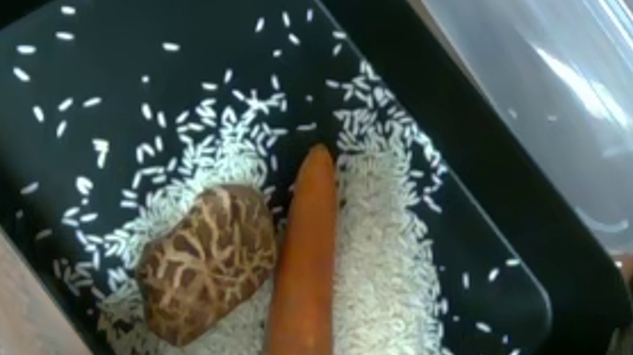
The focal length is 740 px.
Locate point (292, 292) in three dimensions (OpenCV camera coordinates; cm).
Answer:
(-1.0, 4.3, 28.9)

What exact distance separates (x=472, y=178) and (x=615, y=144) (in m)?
0.062

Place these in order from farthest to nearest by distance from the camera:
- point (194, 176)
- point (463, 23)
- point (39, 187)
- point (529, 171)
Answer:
1. point (463, 23)
2. point (529, 171)
3. point (194, 176)
4. point (39, 187)

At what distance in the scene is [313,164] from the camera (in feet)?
1.015

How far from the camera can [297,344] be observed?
281 millimetres

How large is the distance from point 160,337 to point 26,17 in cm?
14.0

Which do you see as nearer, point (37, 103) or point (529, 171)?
point (37, 103)

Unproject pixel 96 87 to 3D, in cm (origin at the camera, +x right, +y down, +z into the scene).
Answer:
(-9.1, -3.7, 29.7)

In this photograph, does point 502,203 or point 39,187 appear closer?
point 39,187

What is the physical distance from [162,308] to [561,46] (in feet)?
0.628

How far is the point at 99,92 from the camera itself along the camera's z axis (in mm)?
297

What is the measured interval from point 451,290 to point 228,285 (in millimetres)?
111

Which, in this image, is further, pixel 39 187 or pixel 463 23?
pixel 463 23

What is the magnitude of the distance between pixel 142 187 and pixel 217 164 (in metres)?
0.033

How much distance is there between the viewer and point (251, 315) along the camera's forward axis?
0.298 m

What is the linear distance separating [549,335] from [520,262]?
3.4 cm

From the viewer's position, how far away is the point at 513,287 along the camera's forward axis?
0.350 metres

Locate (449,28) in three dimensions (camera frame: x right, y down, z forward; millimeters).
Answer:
(66, -75, 369)

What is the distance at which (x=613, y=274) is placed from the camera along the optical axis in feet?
1.064

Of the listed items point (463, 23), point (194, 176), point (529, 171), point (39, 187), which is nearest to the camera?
point (39, 187)

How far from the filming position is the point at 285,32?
13.12 inches

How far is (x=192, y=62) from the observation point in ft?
1.029

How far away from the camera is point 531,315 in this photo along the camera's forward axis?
351mm
